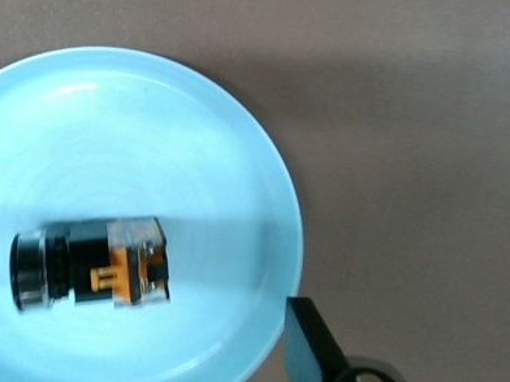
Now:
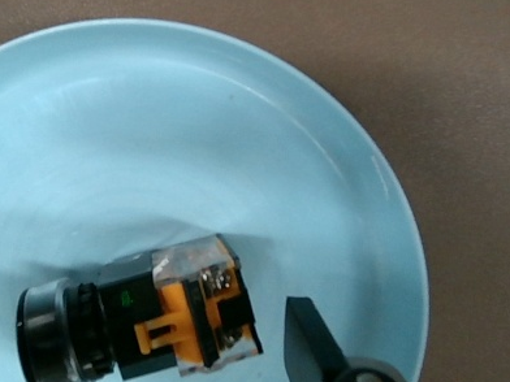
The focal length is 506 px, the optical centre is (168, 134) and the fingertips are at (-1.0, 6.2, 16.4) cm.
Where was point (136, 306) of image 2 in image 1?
[92, 258]
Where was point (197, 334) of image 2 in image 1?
[129, 282]
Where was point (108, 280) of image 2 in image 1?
[75, 238]
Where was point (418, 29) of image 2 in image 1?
[265, 21]
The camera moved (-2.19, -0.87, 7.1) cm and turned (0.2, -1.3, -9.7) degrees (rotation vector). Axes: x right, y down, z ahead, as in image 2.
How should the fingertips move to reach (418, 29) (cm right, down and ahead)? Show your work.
Same point in image 1: (265, 21)
Lens distortion: small
Without the rotation = (265, 21) rotated by (-0.2, 1.3, 9.7) degrees = (294, 41)
Disparity in x = 294 - 418 = -124 px
Pixels from centre = 294 - 168 = 126 px
Depth = (focal length · move right - pixels from centre · move ahead) / disparity = (506 · (-2.19) - 126 · 7.1) / (-124) = (-1108.14 - 894.6) / (-124) = -2002.74 / (-124) = 16.2 cm
Right of the camera = (x - centre x) · depth / focal length = (418 - 168) · 16.2 / 506 = 8.0 cm
Down from the camera = (y - centre y) · depth / focal length = (29 - 134) · 16.2 / 506 = -3.4 cm
From the fingertips = (right, down, depth) - fingertips = (8.0, -3.4, 16.2) - (-1.0, 6.2, 16.4) = (9.0, -9.6, -0.2) cm
Between the fingers? no
